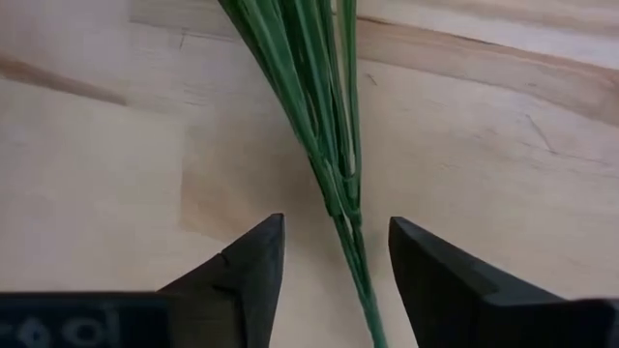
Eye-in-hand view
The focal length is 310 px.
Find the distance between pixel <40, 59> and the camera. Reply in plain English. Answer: The depth is 11.1 cm.
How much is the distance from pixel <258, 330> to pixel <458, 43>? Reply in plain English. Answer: approx 9.9 cm
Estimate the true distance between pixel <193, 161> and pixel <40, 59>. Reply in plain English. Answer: Close to 6.5 cm.
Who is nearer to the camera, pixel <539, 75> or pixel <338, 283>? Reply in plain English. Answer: Pixel <539, 75>, I think.
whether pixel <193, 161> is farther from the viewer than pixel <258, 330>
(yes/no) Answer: yes
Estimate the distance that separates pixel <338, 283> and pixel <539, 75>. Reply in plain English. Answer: It's about 10.2 cm.
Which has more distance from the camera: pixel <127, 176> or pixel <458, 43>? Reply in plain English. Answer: I'd go with pixel <127, 176>.
